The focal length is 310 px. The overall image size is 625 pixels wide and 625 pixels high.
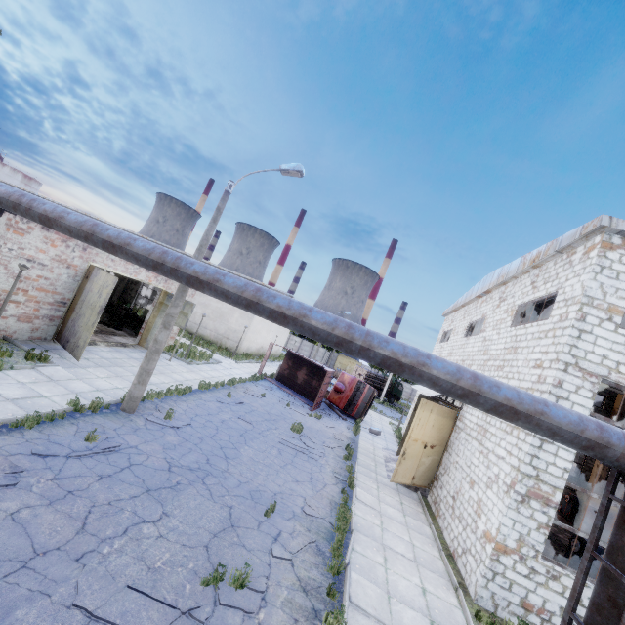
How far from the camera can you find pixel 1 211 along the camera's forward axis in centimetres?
897

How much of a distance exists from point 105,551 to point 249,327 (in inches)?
1092

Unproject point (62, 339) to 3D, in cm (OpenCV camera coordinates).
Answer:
(-1133, 122, 1419)

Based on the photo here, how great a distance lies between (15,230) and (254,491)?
12702mm

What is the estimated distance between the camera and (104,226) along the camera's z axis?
6805 mm

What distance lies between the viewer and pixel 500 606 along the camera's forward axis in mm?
8234

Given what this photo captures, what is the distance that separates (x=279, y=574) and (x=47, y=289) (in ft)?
46.9

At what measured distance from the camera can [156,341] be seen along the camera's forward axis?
10.9 m

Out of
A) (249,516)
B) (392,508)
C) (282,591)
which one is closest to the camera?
(282,591)

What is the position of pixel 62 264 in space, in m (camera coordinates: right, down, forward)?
(-10.92, -2.11, 13.62)

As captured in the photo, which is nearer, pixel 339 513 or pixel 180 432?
pixel 339 513

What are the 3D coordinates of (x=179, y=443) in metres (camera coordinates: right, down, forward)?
(-4.33, 4.27, 10.15)

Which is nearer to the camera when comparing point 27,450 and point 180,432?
point 27,450

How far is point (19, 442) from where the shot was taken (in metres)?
7.20

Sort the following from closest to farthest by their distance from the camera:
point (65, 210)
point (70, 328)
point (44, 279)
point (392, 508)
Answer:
1. point (65, 210)
2. point (392, 508)
3. point (44, 279)
4. point (70, 328)

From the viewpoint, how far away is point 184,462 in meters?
9.21

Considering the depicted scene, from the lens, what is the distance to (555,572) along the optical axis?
815 centimetres

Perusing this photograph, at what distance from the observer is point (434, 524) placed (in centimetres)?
1211

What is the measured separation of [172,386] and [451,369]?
12.5 meters

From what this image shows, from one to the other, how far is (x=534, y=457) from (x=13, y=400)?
14538 millimetres

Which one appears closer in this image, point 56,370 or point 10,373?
point 10,373

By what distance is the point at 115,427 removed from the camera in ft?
31.3

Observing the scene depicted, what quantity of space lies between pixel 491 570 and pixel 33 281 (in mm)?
18735
